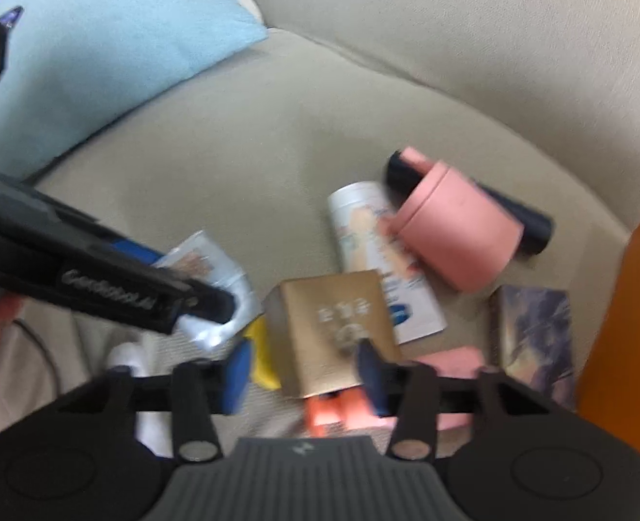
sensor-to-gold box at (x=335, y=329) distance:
18cm
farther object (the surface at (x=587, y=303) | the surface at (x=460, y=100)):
the surface at (x=460, y=100)
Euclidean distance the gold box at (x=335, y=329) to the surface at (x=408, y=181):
12cm
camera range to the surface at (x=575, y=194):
28cm
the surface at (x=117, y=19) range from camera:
30cm
